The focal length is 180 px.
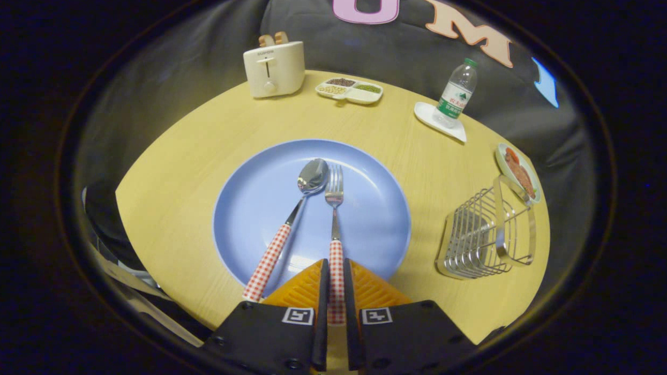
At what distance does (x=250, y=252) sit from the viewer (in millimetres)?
165

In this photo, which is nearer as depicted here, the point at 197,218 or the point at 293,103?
the point at 197,218

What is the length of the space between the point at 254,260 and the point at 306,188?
11.4 cm

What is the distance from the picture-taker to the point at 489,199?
8.78 inches

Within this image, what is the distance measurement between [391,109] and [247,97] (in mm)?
382

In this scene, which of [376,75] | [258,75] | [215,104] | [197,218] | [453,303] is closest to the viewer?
[453,303]

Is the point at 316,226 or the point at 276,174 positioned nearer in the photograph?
the point at 316,226

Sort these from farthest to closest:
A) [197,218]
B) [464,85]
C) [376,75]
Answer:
[376,75]
[464,85]
[197,218]

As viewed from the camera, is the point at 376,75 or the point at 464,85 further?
the point at 376,75

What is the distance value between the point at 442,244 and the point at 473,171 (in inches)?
7.92

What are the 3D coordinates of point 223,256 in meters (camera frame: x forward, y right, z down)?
(0.139, -0.113, 0.079)

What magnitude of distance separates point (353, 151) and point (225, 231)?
194 millimetres

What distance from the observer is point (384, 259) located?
0.16 m

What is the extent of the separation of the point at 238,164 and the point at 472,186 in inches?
15.80

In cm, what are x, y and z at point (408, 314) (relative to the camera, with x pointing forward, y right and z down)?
(5.4, 3.4, 6.6)

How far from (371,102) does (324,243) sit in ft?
1.16

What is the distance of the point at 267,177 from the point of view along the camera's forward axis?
22.0cm

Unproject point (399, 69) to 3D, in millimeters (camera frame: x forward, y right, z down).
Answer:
(448, 225, -482)

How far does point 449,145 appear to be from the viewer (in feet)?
0.98

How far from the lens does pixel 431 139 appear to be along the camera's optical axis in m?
0.30

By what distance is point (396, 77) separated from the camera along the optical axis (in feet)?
1.59

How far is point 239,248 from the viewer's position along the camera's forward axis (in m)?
0.16

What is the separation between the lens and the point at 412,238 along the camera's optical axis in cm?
19.1
